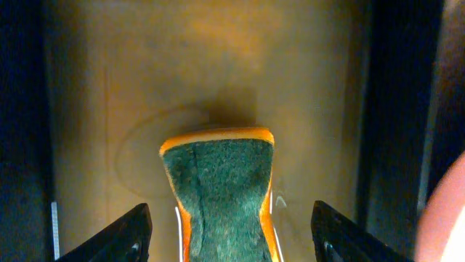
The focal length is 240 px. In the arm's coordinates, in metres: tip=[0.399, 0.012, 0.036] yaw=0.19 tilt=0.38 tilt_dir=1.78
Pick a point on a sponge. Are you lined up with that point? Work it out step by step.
Sponge: pixel (216, 160)
Where the gripper would land: (231, 201)
Offset right in the picture ≈ -0.006 m
Offset up in the picture ≈ 0.020 m
Picture right, in the arm's axes = (cos(yaw), sin(yaw)) = (cos(0.19), sin(0.19)) = (0.982, 0.189)
Picture up, in the arm's axes = (-sin(yaw), cos(yaw)) = (-0.189, 0.982)
Move = offset right × picture right + offset up × picture up = -0.006 × (0.982, 0.189) + 0.020 × (-0.189, 0.982) = (-0.010, 0.019) m
Goal = tip + move = (0.399, 0.012) + (-0.010, 0.019) = (0.389, 0.031) m
Distance to move = √((-0.010)² + 0.019²) = 0.021 m
Lined up (within 0.02 m)? 0.021 ≥ 0.02, so no
